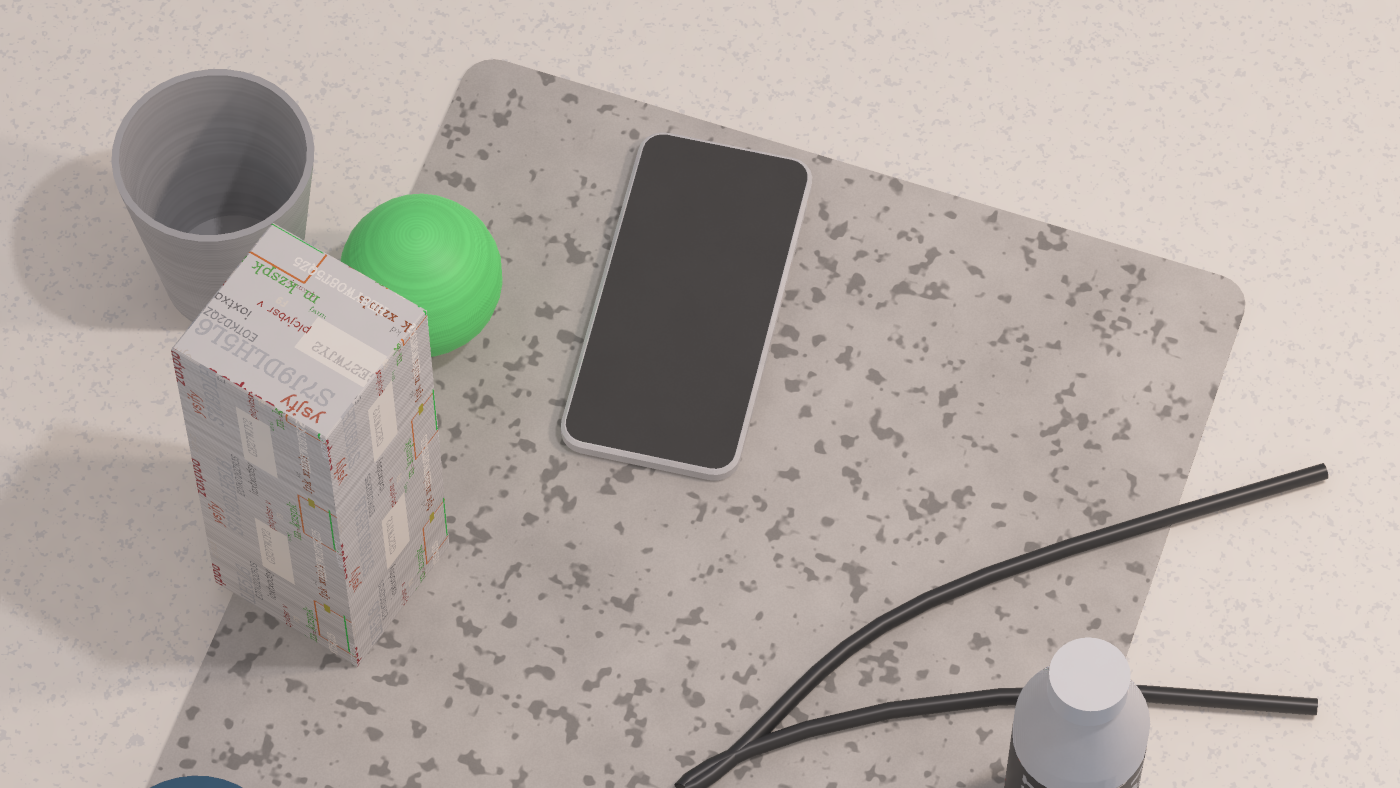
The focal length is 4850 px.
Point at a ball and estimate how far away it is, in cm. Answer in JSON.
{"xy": [431, 263], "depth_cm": 194.4}
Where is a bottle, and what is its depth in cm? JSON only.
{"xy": [1079, 722], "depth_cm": 178.5}
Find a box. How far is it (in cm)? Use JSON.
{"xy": [314, 442], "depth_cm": 176.9}
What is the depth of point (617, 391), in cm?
198.0
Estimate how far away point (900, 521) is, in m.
1.960
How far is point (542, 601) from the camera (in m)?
1.943
